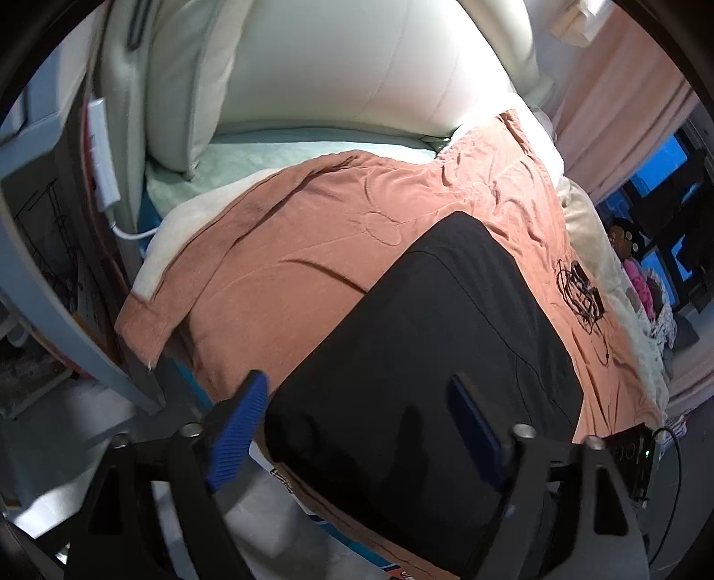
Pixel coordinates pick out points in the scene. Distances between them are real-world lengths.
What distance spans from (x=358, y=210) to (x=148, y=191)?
23.2 centimetres

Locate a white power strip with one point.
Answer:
[103,152]

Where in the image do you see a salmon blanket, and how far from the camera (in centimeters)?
(290, 250), 23.0 centimeters

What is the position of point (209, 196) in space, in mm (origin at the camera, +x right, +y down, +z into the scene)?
(-125, -91, 200)

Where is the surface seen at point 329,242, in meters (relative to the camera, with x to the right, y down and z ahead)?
(-0.024, -0.057, 0.254)

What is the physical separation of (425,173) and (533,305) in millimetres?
329

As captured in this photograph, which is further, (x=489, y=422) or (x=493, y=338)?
(x=493, y=338)

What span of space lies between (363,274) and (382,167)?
25.3 centimetres

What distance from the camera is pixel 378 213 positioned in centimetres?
32.2

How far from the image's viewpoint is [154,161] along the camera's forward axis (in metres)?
0.205

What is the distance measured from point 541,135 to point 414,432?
115.4cm

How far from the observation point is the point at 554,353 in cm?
26.1

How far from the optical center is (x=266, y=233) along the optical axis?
227 millimetres

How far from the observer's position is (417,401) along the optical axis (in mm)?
157

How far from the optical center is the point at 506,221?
1.780 ft

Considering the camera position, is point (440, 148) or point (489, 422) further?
point (440, 148)

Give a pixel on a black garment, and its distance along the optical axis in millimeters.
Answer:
(424, 357), 179 millimeters

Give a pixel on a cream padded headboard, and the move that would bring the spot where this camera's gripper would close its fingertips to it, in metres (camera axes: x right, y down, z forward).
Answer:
(357, 67), offset (0.005, -0.364, 0.148)

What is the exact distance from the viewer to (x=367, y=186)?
1.132 ft

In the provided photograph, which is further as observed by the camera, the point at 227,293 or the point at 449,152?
the point at 449,152

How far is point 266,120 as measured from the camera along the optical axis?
0.995 ft
